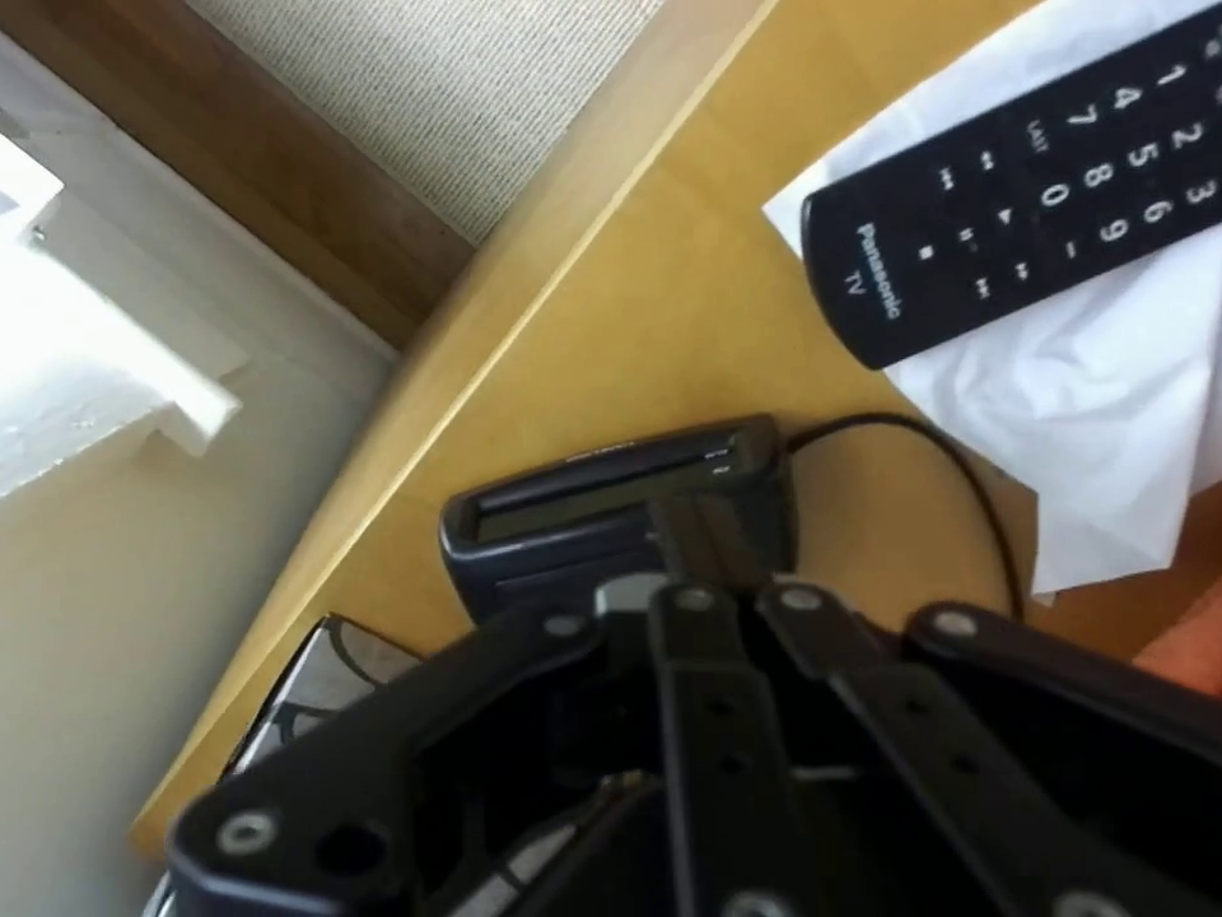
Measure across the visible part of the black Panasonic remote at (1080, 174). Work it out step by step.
True size: about 4.8 cm
Edges: (1043, 86), (1120, 266)
Apparent size = sqrt((1120 - 1043)^2 + (266 - 86)^2) = 196 px
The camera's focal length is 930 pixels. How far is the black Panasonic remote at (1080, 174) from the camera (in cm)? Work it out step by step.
Distance = focal length * true size / apparent size = 930 * 4.8 / 196 = 22.8 cm
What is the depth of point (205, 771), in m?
0.358
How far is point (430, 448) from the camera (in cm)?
29.0
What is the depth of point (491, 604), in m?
0.259
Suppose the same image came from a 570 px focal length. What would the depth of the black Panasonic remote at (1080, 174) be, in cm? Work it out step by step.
Distance = focal length * true size / apparent size = 570 * 4.8 / 196 = 14.0 cm
